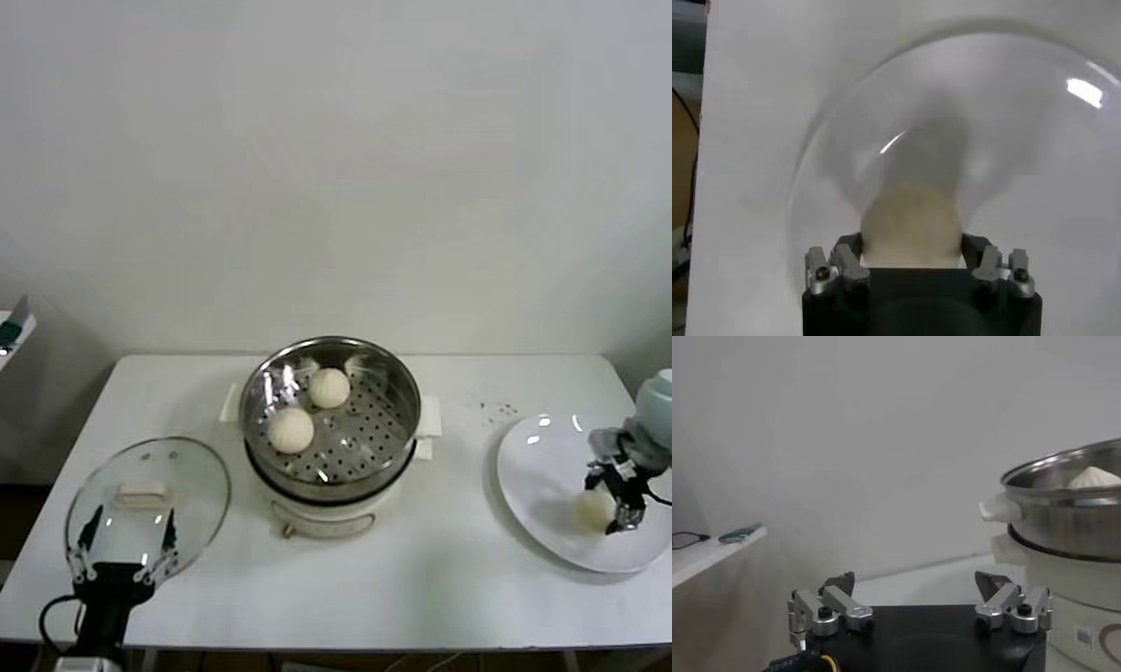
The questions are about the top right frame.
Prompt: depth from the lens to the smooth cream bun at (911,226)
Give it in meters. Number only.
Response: 0.223

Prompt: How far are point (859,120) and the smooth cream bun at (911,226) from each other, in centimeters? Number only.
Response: 9.1

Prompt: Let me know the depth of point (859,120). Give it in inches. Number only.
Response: 9.3

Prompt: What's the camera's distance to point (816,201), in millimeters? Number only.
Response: 245

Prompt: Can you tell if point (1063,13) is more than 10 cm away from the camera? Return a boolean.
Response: True

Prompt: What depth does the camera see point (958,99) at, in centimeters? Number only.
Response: 24.3

